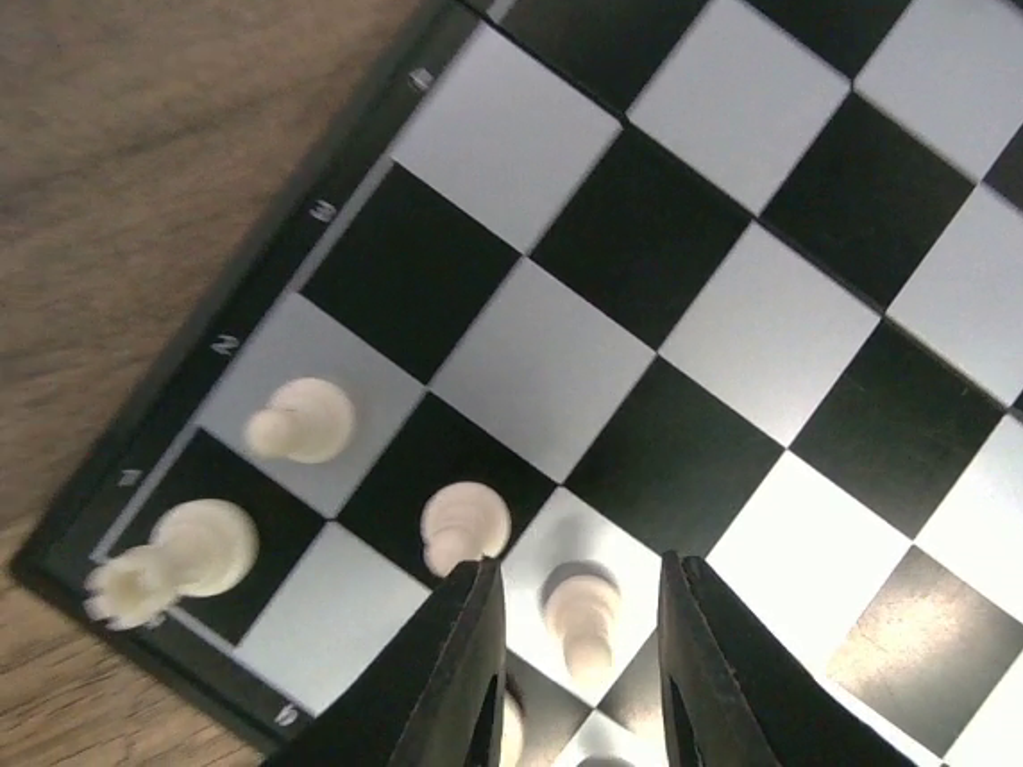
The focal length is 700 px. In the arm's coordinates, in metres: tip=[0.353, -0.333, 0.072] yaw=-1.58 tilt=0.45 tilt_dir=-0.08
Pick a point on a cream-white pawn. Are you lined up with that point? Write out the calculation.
Cream-white pawn: at (585, 623)
Going straight down, the gripper lands at: (576, 527)
Error right in the image ≈ 0.002 m
Error up in the image ≈ -0.015 m
Image right, in the arm's axes = (cos(yaw), sin(yaw)) = (cos(-1.58), sin(-1.58)) = (-0.009, -1.000)
Image up, in the arm's axes = (-sin(yaw), cos(yaw)) = (1.000, -0.009)
Move = error right × image right + error up × image up = 0.002 × (-0.009, -1.000) + (-0.015) × (1.000, -0.009) = (-0.015, -0.002) m
New position = tip + move = (0.353, -0.333) + (-0.015, -0.002) = (0.338, -0.335) m
Length of the move = √((-0.015)² + (-0.002)²) = 0.015 m
Lined up (within 0.02 m)? 0.015 < 0.02, so yes
